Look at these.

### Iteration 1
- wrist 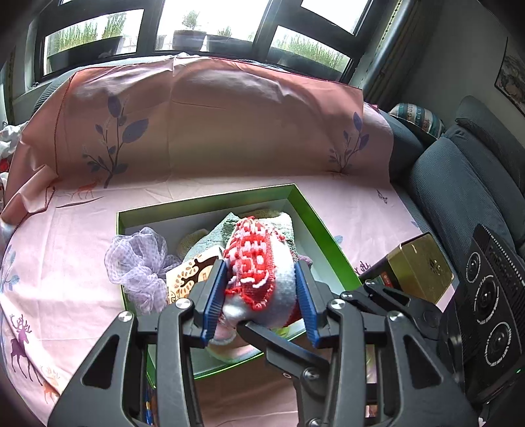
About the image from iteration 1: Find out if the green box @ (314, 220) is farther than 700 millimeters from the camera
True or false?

false


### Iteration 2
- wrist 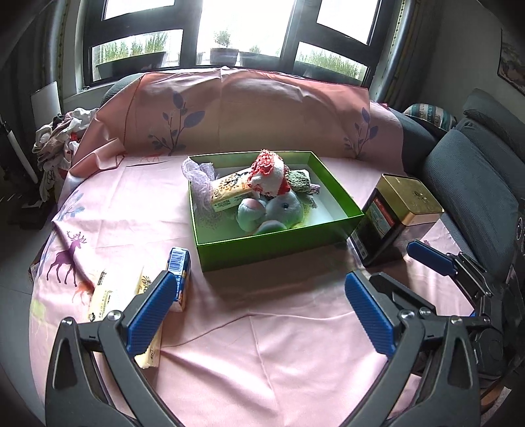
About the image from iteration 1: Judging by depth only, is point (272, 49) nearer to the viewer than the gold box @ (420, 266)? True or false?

false

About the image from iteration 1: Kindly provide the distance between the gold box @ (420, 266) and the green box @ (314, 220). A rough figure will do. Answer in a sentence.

The distance from the gold box @ (420, 266) to the green box @ (314, 220) is 169 millimeters.

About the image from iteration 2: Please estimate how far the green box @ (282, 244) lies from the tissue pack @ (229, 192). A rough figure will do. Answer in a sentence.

The distance of the green box @ (282, 244) from the tissue pack @ (229, 192) is about 106 millimeters.

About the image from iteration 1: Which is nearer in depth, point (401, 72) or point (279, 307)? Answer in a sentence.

Out of point (401, 72) and point (279, 307), closest to the camera is point (279, 307).

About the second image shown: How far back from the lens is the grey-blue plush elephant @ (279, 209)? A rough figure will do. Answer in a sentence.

The depth at the grey-blue plush elephant @ (279, 209) is 287 millimeters.

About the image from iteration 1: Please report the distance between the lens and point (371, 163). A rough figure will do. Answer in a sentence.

Point (371, 163) sits 580 millimeters from the camera.

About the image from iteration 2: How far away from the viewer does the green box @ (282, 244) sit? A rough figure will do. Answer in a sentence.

Relative to the camera, the green box @ (282, 244) sits at a depth of 285 millimeters.

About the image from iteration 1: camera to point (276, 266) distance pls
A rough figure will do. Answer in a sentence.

The depth at point (276, 266) is 107 millimeters.

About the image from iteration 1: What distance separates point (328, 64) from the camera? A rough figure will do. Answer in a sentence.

The estimated depth of point (328, 64) from the camera is 1013 millimeters.

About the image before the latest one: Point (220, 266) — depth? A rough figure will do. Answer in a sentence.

Point (220, 266) sits 107 millimeters from the camera.

